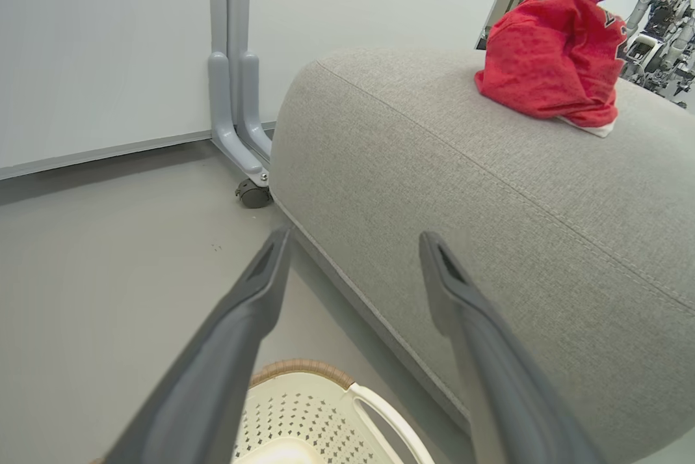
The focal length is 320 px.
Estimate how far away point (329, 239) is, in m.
0.41
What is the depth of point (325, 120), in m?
0.37
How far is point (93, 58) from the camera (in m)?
0.46
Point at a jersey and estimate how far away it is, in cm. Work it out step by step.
Position in the image: (547, 65)
Edge pixels: (487, 35), (619, 74)
Size in pixels = √((619 - 487)² + (74 - 35)²) = 138 px
True size ≈ 12.8 cm
Distance from the camera = focal length × true size / size in pixels = 320 × 12.8 / 138 = 29.7 cm
